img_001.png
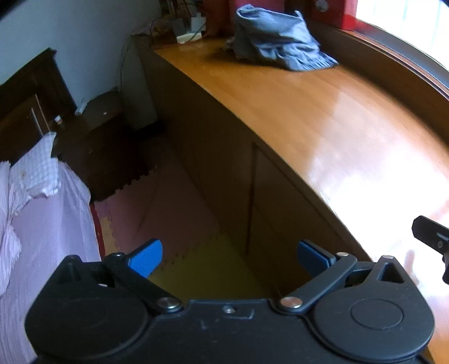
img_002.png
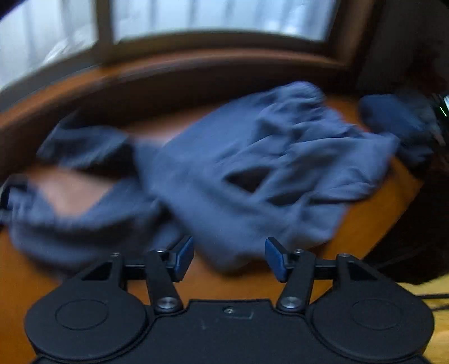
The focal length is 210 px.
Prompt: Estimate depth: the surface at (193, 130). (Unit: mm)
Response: 342 mm

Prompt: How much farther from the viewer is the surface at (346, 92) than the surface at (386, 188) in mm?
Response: 253 mm

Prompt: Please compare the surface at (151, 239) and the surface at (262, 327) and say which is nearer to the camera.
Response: The surface at (262, 327)

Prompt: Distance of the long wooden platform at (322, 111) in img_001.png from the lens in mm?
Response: 301 mm

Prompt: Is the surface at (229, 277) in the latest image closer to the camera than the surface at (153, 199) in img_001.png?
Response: Yes

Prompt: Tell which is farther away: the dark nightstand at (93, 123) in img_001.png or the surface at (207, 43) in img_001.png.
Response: The dark nightstand at (93, 123) in img_001.png

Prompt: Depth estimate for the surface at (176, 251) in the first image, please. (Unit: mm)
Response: 951 mm

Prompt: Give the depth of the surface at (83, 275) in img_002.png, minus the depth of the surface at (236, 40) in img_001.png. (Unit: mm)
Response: -336 mm

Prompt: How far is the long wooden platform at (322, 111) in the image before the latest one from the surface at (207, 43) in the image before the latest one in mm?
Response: 461 mm

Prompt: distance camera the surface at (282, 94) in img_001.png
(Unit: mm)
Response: 331 mm

